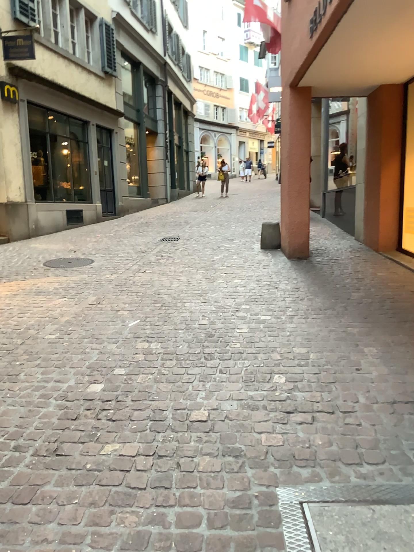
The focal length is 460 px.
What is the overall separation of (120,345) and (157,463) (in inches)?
59.3

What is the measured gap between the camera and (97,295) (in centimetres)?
476

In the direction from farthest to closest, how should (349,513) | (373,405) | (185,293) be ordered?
(185,293), (373,405), (349,513)

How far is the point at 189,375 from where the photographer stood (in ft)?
9.53

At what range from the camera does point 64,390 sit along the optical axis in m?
2.77

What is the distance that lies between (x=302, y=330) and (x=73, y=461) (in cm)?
204

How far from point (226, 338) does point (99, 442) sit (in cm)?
147

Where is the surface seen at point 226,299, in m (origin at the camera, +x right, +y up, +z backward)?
(0.20, -0.29, -4.46)

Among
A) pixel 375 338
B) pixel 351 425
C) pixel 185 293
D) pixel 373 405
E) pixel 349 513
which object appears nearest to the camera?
pixel 349 513

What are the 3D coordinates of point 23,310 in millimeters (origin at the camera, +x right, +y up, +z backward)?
(-1744, -388, -4383)

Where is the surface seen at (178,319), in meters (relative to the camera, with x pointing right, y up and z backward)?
(-0.23, -0.43, -3.96)

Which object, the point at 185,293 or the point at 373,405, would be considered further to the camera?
the point at 185,293

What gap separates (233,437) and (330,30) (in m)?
3.47

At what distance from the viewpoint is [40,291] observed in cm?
498

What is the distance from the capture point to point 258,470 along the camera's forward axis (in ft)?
6.46

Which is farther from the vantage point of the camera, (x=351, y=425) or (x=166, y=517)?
(x=351, y=425)

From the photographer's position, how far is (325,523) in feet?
5.46

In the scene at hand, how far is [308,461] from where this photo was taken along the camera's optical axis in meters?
2.02

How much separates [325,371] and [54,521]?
1.76 m

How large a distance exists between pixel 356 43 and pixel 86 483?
14.3ft

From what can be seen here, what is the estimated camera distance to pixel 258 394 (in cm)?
261

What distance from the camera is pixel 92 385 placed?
281 cm

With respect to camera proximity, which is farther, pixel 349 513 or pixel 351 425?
pixel 351 425
